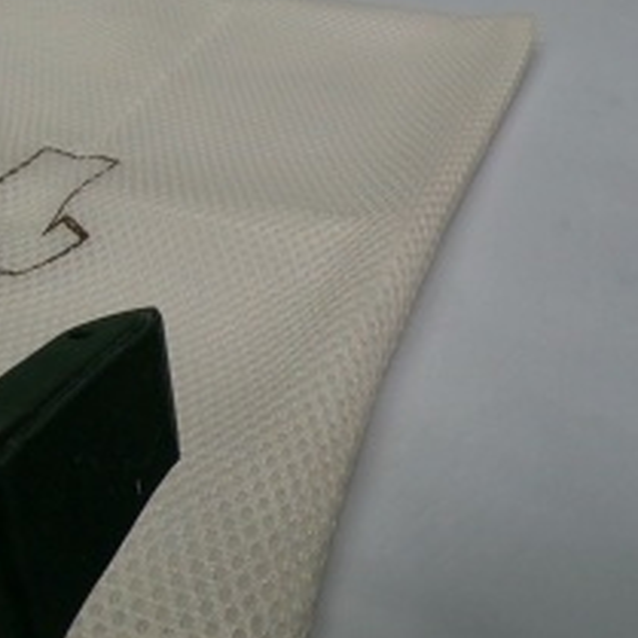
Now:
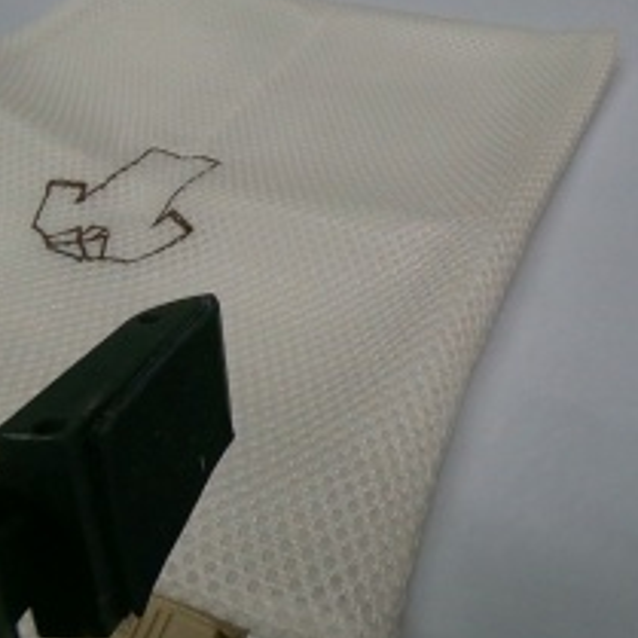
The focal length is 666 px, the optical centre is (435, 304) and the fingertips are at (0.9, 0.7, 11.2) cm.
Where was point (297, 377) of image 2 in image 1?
[197, 392]
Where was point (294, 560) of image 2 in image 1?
[186, 594]
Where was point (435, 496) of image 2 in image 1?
[341, 512]
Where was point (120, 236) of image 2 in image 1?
[8, 246]
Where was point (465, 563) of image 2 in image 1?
[376, 582]
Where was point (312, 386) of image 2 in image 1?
[212, 402]
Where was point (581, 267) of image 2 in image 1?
[495, 263]
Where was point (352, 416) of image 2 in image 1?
[252, 434]
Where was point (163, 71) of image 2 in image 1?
[58, 63]
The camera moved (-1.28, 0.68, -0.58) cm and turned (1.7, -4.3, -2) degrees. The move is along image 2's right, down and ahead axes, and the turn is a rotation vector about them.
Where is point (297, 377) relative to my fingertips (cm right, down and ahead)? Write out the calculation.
Match in image 1: (197, 392)
Lens distortion: small
Without the rotation = (197, 392) rotated by (-1.7, 4.3, 2) degrees = (248, 403)
Shift in x = 248 - 297 = -49 px
Pixels from centre = 248 - 435 = -187 px
Depth = (focal length * move right - pixels from centre * move ahead) / shift = (666 * (-1.28) - (-187) * (-0.58)) / (-49) = (-852.48 - 108.46) / (-49) = -960.94 / (-49) = 19.6 cm
Right of the camera = (x - centre x) * depth / focal length = (297 - 435) * 19.6 / 666 = -4.1 cm
Down from the camera = (y - centre y) * depth / focal length = (377 - 304) * 19.6 / 666 = 2.1 cm
From the fingertips = (right, down, depth) - fingertips = (-4.1, 2.1, 19.6) - (0.9, 0.7, 11.2) = (-5.0, 1.4, 8.4) cm
Between the fingers? no
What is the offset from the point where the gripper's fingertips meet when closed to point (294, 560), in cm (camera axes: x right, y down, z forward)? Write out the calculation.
Match in image 1: (186, 594)
Lens distortion: small
Without the rotation = (186, 594) rotated by (-1.7, 4.3, 2) degrees = (229, 602)
Shift in x = 229 - 294 = -65 px
Pixels from centre = 229 - 435 = -206 px
Depth = (focal length * move right - pixels from centre * move ahead) / shift = (666 * (-1.28) - (-206) * (-0.58)) / (-65) = (-852.48 - 119.48) / (-65) = -971.96 / (-65) = 15.0 cm
Right of the camera = (x - centre x) * depth / focal length = (294 - 435) * 15.0 / 666 = -3.2 cm
Down from the camera = (y - centre y) * depth / focal length = (560 - 304) * 15.0 / 666 = 5.8 cm
From the fingertips = (right, down, depth) - fingertips = (-3.2, 5.8, 15.0) - (0.9, 0.7, 11.2) = (-4.1, 5.1, 3.8) cm
Between the fingers? no
